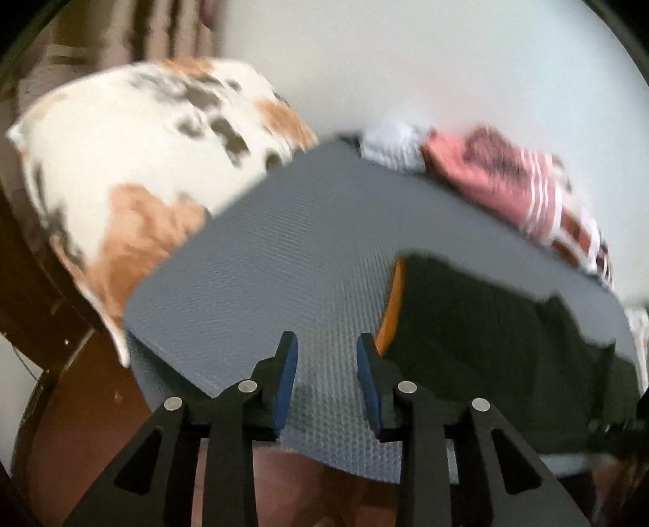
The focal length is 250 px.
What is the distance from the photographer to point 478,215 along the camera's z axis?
0.463 m

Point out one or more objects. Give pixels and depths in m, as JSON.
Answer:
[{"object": "white cloth", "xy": [389, 149], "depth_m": 0.497}, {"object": "grey mat", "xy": [283, 251], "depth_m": 0.281}, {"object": "floral pillow", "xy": [134, 182], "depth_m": 0.223}, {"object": "pink striped garment", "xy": [506, 182], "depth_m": 0.424}]

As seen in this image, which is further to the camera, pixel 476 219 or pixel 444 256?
pixel 476 219

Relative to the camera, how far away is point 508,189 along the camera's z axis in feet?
1.372

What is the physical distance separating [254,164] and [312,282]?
9.65 inches

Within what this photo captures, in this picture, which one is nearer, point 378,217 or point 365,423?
point 365,423

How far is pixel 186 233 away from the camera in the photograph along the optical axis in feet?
0.899

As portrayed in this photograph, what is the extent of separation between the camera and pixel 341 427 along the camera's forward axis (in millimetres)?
173

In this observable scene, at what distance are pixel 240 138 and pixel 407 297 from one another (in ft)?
1.179

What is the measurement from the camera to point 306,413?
0.580 feet

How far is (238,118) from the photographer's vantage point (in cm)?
36.7

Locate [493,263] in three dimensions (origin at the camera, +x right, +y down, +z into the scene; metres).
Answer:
(0.288, -0.019, 0.360)

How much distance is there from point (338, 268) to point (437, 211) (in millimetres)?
267

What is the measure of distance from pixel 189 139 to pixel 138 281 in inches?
8.49

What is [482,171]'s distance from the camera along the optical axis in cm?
44.7

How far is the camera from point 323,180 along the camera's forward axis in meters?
0.407

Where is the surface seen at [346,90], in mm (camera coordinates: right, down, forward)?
(55, -501, 542)

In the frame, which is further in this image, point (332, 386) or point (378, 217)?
point (378, 217)
